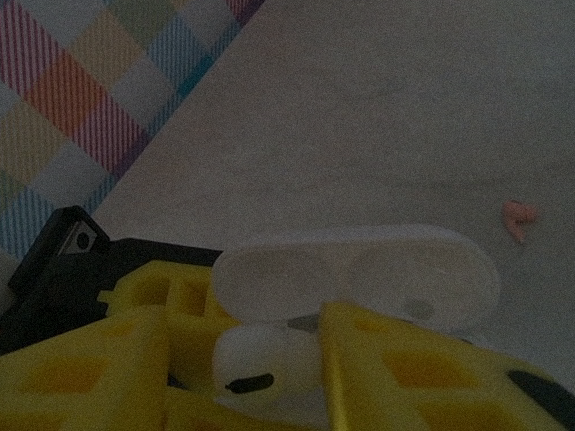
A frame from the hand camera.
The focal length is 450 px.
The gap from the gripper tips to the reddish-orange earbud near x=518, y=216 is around thirty-one centimetres.
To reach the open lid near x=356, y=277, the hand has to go right.
